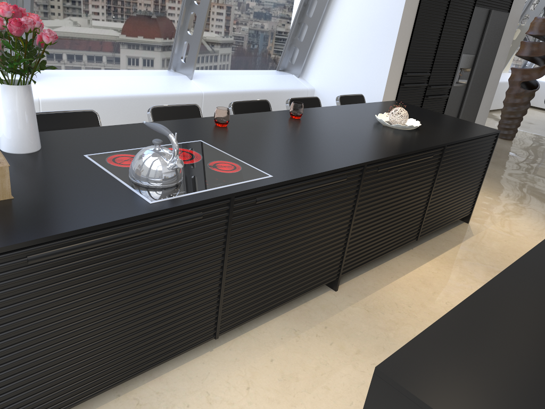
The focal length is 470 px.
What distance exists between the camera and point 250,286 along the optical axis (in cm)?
228

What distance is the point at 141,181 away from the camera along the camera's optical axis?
1.88m

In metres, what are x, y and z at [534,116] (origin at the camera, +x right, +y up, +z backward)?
(5.51, 1.84, -9.94)

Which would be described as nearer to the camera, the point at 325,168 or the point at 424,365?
the point at 424,365

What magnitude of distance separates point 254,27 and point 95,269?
169 inches

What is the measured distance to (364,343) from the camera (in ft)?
8.26

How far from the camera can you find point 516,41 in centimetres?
954

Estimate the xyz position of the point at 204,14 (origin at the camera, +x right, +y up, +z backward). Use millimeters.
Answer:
(-636, 1778, -4423)

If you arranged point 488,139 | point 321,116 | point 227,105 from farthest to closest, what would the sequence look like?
point 227,105, point 488,139, point 321,116

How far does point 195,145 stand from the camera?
243cm

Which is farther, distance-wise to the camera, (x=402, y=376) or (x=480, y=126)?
(x=480, y=126)

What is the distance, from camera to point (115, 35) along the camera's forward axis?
4.32m

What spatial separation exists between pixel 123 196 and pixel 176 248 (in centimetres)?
29

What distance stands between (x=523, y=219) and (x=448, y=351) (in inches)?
149

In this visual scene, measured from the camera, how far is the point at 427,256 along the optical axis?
3.52 meters

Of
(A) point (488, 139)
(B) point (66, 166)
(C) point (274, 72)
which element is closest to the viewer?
(B) point (66, 166)

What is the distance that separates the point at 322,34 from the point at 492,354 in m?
4.92

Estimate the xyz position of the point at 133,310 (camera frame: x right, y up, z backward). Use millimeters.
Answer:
(-535, -406, -1814)

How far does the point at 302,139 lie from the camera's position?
2.82m

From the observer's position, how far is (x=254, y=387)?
213 cm

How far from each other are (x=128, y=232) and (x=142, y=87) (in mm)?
3014

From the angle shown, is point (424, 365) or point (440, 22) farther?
point (440, 22)

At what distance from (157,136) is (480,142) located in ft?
8.23
